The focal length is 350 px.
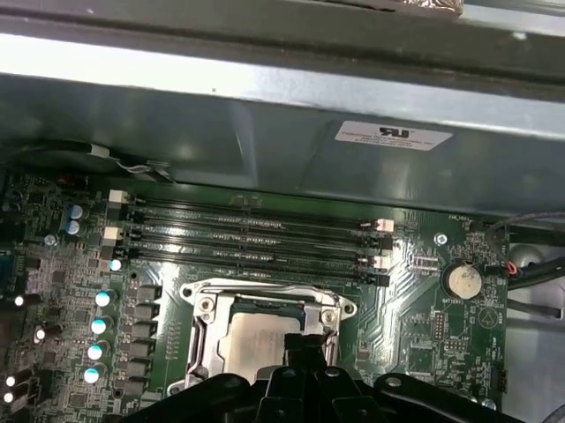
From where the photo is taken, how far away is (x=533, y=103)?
0.062 m

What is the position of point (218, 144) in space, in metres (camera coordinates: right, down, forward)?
(-0.024, -0.028, 0.135)

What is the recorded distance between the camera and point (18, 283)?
19.8cm

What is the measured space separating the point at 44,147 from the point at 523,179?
194mm

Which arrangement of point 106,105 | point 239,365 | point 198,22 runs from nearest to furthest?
point 198,22 → point 106,105 → point 239,365

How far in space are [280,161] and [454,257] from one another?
0.441 ft

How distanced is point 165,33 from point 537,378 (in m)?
0.277

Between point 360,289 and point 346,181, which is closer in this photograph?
point 346,181

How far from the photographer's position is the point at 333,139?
11.0cm

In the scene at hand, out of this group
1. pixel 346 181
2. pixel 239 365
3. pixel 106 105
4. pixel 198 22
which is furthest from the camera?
pixel 239 365

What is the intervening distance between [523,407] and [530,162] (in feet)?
0.615

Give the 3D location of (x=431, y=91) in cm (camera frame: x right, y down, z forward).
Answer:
(2.7, -2.2, 6.2)

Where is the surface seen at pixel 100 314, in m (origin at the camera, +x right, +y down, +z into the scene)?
(-0.103, 0.056, 0.198)

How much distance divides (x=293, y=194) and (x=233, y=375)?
4.49 inches

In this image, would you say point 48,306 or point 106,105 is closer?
point 106,105

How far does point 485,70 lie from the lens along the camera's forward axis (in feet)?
0.202

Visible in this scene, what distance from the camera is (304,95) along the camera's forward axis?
6.1 centimetres

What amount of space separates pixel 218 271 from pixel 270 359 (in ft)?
0.187

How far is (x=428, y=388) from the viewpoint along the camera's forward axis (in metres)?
0.104

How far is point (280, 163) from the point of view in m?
0.143

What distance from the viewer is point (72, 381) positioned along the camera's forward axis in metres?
0.194

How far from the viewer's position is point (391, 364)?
20.3 centimetres
